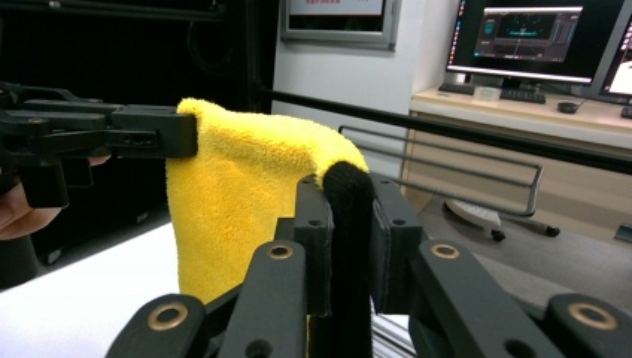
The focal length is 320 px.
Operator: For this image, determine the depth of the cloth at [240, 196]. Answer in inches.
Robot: Roughly 6.7 inches from the viewpoint.
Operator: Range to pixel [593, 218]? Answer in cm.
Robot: It's about 116.4 centimeters away.
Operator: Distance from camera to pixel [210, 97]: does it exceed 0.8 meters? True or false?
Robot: True.
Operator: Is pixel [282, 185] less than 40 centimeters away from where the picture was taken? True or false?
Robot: True.
